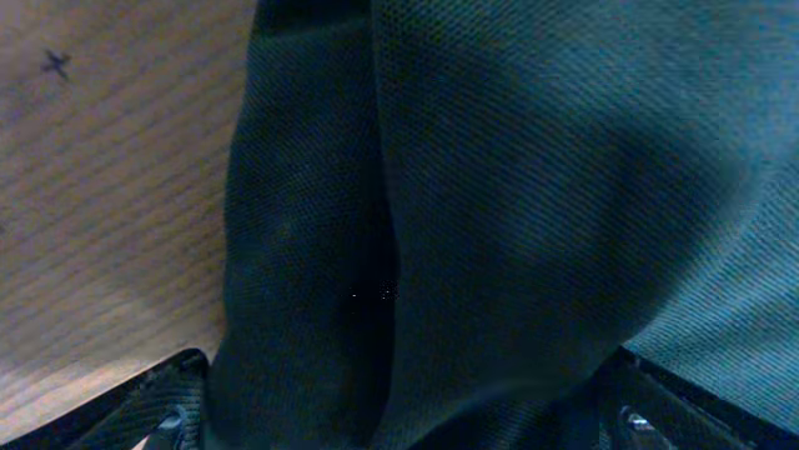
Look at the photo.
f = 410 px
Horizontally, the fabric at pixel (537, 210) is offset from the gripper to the right.
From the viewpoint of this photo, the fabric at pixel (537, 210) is 71 millimetres away.
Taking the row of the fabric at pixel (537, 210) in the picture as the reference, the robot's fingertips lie below it.
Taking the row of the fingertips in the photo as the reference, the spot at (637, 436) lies below it.
